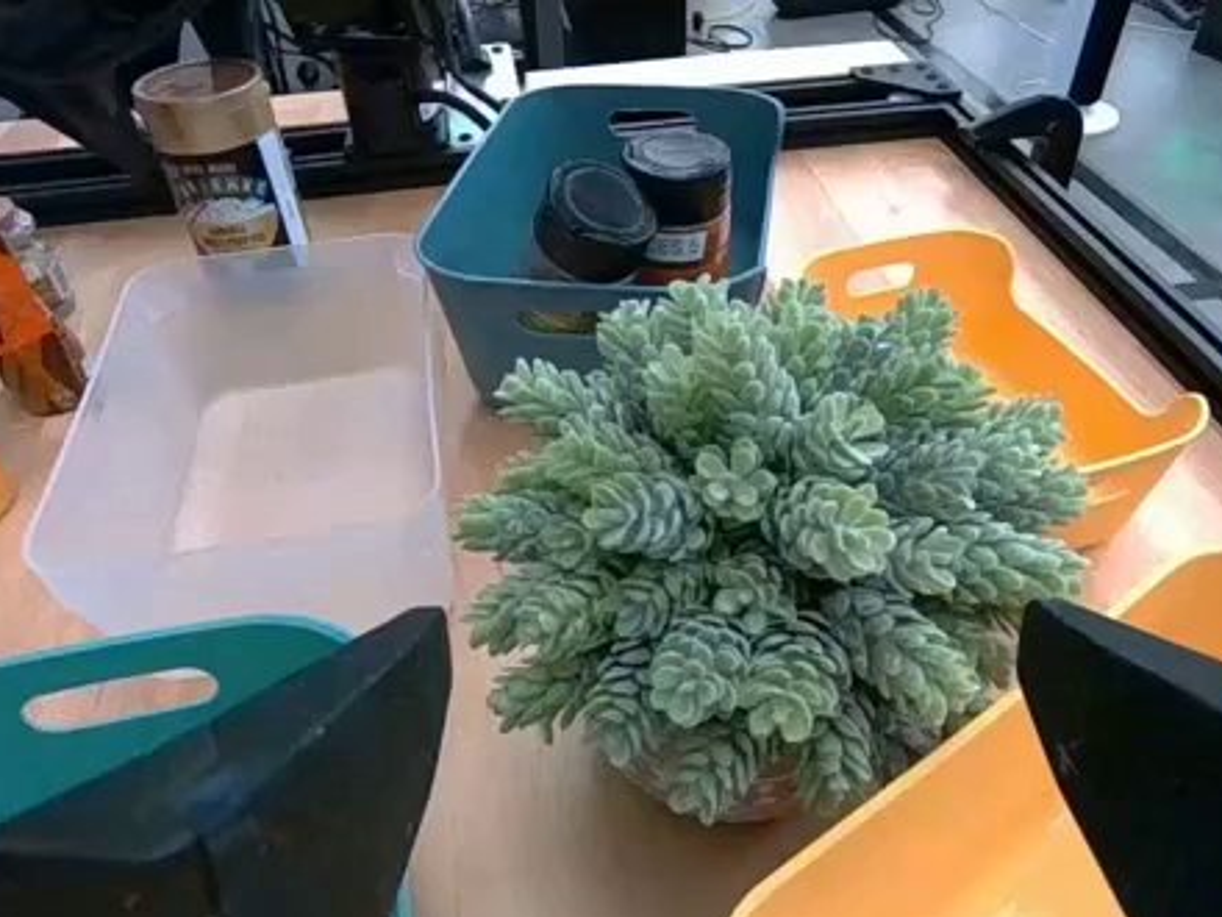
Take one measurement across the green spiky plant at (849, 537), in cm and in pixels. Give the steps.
True size ≈ 13.4 cm
Opposite edges: (513, 570), (1074, 516)
Size in the image = √((1074 - 513)² + (570 - 516)²) = 564 px
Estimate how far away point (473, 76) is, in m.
0.628
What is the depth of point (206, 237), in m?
0.451
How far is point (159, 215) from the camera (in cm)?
56.2
